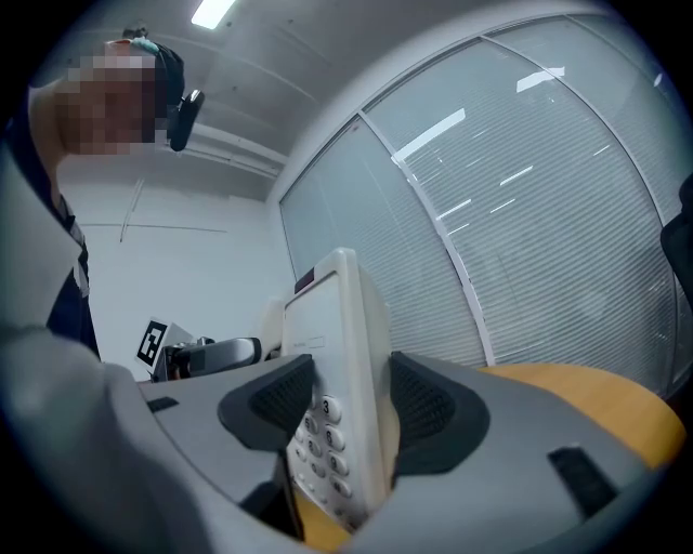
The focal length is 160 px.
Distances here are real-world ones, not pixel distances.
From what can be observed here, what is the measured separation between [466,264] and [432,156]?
1.759 ft

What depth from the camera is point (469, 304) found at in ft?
1.897

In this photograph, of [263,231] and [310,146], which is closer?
[310,146]

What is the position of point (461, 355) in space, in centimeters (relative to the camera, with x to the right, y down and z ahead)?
(50.1, 35.6, 59.4)

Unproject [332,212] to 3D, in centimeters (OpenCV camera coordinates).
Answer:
(-10.1, -41.5, 104.9)

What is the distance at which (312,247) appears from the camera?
1.182 meters

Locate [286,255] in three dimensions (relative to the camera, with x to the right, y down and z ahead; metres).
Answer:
(-0.538, -0.165, 1.371)

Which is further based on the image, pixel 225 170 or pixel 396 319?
pixel 225 170

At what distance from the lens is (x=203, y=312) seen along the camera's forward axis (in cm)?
91.2

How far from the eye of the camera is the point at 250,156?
49.09 inches

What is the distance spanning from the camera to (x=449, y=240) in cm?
62.2

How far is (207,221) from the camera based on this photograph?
116.5 centimetres

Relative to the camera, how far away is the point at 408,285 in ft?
2.473

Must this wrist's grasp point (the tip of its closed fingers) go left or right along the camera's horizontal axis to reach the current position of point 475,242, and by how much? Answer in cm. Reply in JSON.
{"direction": "right", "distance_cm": 52.6}

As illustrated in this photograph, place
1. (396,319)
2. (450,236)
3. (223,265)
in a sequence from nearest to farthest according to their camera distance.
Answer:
1. (450,236)
2. (396,319)
3. (223,265)

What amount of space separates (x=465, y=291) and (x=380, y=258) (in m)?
0.432

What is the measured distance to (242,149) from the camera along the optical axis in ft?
3.809

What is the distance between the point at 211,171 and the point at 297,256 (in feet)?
5.004

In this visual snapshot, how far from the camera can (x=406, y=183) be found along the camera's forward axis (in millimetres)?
735

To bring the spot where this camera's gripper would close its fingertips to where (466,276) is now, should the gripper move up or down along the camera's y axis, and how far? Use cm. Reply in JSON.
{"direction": "up", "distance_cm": 4.6}

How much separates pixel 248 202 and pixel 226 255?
28.56 inches

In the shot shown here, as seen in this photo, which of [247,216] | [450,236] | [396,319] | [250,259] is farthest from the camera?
[247,216]

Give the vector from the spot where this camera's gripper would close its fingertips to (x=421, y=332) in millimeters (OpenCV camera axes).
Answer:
(356, 222, 607)

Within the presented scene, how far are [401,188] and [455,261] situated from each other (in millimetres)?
444

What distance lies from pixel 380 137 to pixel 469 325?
109.7cm

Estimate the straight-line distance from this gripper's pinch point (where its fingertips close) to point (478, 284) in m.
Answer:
0.700

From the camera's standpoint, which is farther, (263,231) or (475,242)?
(263,231)
